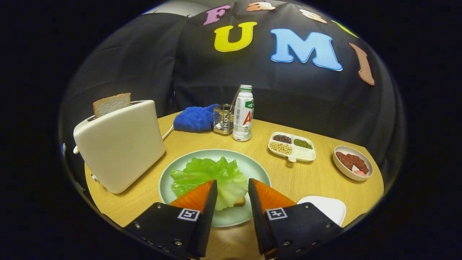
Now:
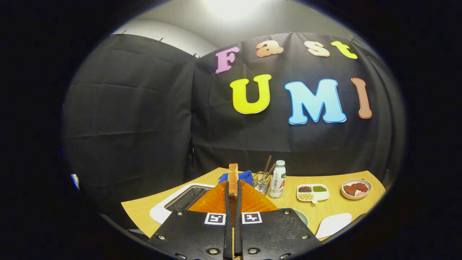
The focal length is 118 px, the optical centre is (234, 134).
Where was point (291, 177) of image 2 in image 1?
[267, 123]
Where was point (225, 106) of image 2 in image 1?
[207, 49]
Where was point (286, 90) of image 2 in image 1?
[271, 34]
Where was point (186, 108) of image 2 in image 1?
[170, 55]
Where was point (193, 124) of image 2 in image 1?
[175, 69]
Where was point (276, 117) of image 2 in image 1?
[258, 56]
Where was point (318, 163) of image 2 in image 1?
[305, 111]
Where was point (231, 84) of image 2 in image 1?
[215, 30]
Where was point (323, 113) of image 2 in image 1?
[314, 56]
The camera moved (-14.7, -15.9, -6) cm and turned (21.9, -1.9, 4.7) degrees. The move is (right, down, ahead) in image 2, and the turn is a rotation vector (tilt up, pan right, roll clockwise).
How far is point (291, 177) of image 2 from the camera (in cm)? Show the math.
In image 1: (267, 123)
Lens distortion: too large to triangulate
Depth ~ 62.3 cm
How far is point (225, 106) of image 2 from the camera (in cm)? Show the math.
In image 1: (207, 49)
Lens distortion: too large to triangulate
Depth ~ 86.9 cm
